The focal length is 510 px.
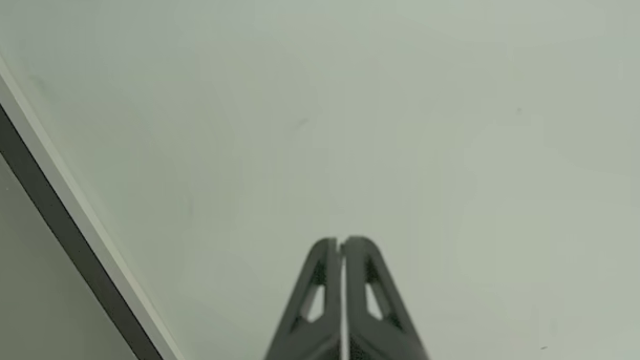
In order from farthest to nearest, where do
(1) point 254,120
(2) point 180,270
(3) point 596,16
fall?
1. (2) point 180,270
2. (1) point 254,120
3. (3) point 596,16

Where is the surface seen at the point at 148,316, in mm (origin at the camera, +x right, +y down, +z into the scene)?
(-249, 198, 730)

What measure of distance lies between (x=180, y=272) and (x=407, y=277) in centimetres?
30.8

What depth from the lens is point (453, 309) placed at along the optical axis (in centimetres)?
67.4

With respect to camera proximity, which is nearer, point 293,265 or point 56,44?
point 56,44

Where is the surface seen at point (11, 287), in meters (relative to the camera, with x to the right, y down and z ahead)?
(-0.367, 0.127, 0.597)

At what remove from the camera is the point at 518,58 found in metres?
0.525

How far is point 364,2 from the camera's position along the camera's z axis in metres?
0.517

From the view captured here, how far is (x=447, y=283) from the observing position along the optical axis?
658 millimetres

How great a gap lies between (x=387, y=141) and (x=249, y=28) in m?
0.192

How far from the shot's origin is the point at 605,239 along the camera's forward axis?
23.78 inches

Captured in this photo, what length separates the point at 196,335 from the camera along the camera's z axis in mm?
749

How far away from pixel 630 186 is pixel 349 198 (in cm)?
32.2

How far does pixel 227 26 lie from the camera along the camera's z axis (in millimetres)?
542

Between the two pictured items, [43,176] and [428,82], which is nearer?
[428,82]

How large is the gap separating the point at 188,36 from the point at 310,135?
167 mm

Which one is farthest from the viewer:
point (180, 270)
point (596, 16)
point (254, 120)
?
point (180, 270)

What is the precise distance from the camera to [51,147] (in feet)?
2.060

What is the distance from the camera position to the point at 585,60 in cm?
51.9

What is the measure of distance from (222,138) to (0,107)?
26.9 cm

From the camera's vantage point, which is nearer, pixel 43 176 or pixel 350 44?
pixel 350 44

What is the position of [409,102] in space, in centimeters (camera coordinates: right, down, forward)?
(9.7, -8.3, 55.7)

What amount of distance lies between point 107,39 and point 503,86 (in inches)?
16.77
